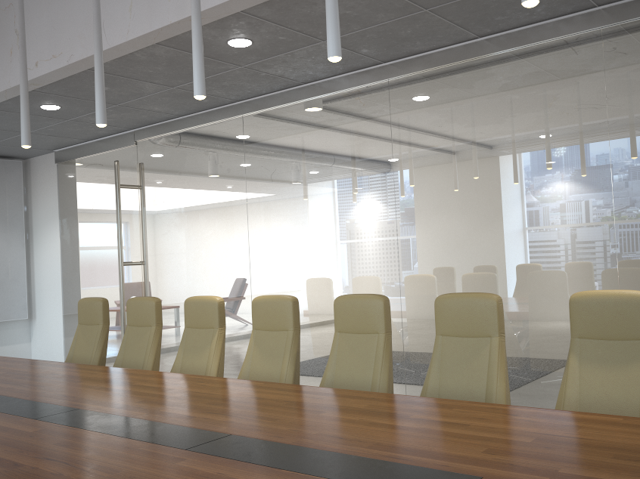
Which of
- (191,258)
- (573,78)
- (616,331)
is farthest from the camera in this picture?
(191,258)

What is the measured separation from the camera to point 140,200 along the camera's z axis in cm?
893

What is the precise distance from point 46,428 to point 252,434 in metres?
1.11

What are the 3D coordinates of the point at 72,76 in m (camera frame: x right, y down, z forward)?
(-2.34, -1.54, 6.40)

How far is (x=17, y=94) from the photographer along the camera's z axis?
22.6ft

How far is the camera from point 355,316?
4.49 m

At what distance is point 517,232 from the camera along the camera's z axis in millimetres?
5619

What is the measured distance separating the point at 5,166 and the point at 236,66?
5797mm

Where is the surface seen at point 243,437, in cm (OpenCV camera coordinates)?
(-33, 86, 295)

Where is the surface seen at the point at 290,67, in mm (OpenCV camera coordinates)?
(-277, -1646, 6419)

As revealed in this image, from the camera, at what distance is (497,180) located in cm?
573

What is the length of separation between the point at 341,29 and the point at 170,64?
1706mm

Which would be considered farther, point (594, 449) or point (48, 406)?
point (48, 406)

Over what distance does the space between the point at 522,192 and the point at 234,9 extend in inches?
108

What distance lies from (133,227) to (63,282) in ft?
6.29

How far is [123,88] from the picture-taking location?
691 centimetres

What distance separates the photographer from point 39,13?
6.29 meters

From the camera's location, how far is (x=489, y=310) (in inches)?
153

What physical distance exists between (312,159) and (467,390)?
12.2 feet

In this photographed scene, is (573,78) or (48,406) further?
(573,78)

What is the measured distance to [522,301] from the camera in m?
5.60

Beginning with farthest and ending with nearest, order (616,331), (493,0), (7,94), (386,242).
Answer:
(7,94)
(386,242)
(493,0)
(616,331)

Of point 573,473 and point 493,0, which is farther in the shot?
point 493,0
